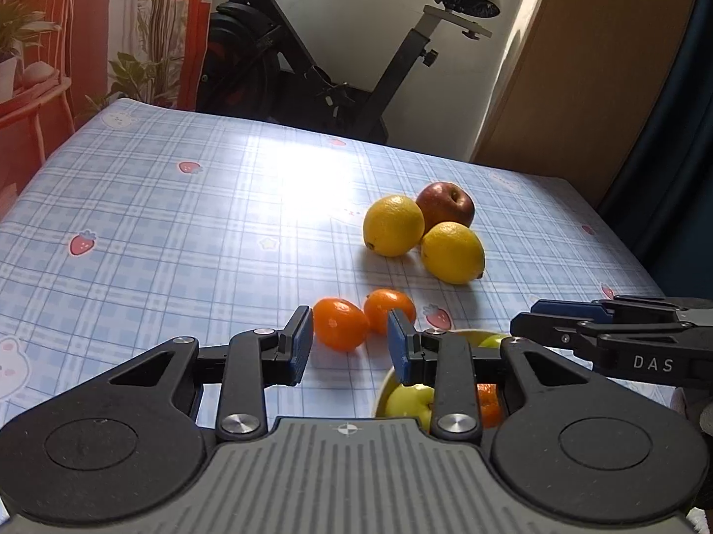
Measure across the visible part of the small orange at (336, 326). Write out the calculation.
Physical span ≈ 3.5 cm
Edge pixels: (327, 346), (349, 302)
Span in pixels = sqrt((349 - 327)^2 + (346 - 302)^2) = 49 px
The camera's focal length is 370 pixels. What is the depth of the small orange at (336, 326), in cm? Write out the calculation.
Depth = focal length * physical span / span in pixels = 370 * 3.5 / 49 = 26.4 cm
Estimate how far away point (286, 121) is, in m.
1.202
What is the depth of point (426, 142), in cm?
140.4
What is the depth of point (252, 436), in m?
0.057
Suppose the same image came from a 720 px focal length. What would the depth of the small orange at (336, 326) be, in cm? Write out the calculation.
Depth = focal length * physical span / span in pixels = 720 * 3.5 / 49 = 51.4 cm
